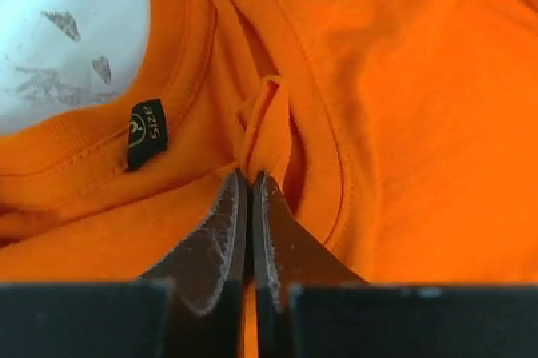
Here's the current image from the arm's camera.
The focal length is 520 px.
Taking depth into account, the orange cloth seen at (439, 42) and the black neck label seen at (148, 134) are 115 millimetres apart.
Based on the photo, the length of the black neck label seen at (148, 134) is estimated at 20 millimetres.
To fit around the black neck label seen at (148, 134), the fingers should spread 12 millimetres.
